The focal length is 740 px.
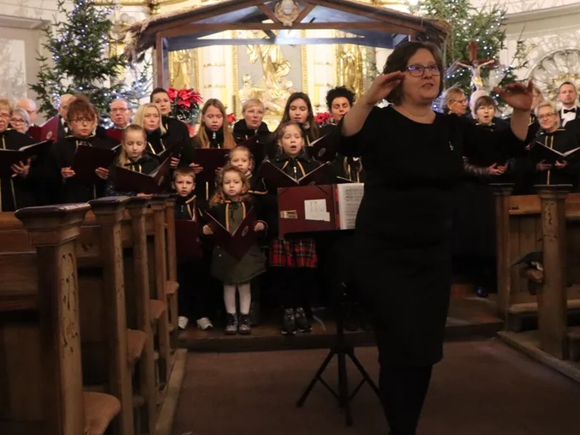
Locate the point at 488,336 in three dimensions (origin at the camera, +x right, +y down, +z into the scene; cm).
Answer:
(135, 81, 500)

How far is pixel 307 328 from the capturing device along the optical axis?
4936 millimetres

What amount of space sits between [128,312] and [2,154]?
2.05 meters

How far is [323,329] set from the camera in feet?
16.6

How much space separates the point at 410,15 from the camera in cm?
815

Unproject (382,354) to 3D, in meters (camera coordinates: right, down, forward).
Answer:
(0.34, 0.49, 2.68)

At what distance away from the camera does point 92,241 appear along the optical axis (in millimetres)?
2560

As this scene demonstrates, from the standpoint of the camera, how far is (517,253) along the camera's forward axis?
505 centimetres

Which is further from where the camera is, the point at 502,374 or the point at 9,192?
the point at 9,192

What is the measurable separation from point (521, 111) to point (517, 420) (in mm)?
1526

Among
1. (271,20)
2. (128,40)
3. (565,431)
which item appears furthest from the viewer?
(128,40)

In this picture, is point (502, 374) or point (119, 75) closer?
point (502, 374)

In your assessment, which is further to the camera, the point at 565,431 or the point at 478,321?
the point at 478,321

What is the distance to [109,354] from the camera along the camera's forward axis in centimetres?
250

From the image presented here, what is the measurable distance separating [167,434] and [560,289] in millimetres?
2315

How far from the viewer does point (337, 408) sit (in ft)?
11.8

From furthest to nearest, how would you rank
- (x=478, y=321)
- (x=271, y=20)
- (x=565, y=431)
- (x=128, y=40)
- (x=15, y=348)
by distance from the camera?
(x=128, y=40)
(x=271, y=20)
(x=478, y=321)
(x=565, y=431)
(x=15, y=348)

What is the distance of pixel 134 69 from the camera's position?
1009 centimetres

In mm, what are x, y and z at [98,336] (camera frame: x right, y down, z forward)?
(-690, 432, 2721)

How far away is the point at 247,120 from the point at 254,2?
237cm

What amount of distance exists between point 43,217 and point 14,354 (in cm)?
59

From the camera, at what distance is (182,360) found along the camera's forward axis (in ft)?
15.0

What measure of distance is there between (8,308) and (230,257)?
2940mm
